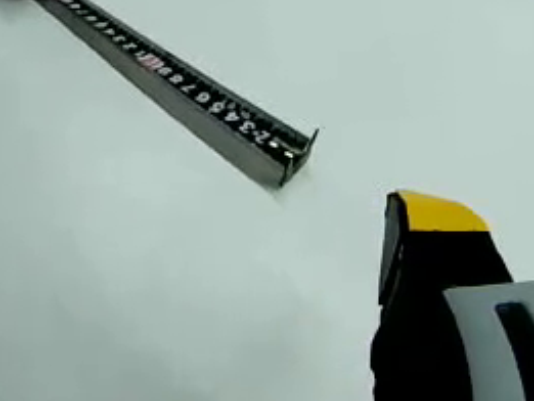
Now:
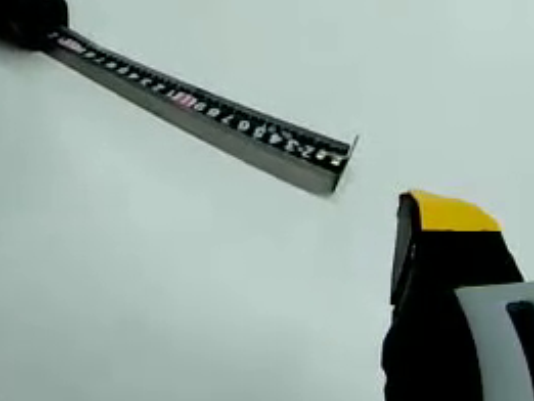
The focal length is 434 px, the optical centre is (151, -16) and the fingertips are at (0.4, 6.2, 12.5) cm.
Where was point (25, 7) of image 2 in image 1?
out of view
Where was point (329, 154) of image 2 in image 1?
[284, 145]
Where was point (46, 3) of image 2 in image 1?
out of view
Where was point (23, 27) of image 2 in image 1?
out of view
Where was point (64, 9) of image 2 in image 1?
out of view
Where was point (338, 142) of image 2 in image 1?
[297, 132]
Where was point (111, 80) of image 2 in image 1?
[89, 34]
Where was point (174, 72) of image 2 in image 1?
[155, 36]
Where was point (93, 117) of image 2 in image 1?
[67, 69]
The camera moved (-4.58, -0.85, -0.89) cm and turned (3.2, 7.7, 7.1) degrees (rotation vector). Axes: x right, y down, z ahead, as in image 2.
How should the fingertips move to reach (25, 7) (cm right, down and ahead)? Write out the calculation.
Same point in image 1: out of view, so can't triangulate
Estimated depth ~ 30.0 cm
Right of the camera ~ -9.0 cm
Down from the camera ~ 1.6 cm
Offset = (right, down, depth) - fingertips = (-9.0, 1.6, 30.0) - (0.4, 6.2, 12.5) = (-9.4, -4.6, 17.5) cm
Between the fingers? no
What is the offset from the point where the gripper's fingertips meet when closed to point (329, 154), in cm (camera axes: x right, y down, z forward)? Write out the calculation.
Same point in image 1: (284, 145)
Lens distortion: too large to triangulate
Estimated depth ~ 19.9 cm
Right of the camera ~ 9.2 cm
Down from the camera ~ 8.8 cm
Offset = (right, down, depth) - fingertips = (9.2, 8.8, 19.9) - (0.4, 6.2, 12.5) = (8.8, 2.6, 7.4) cm
Between the fingers? no
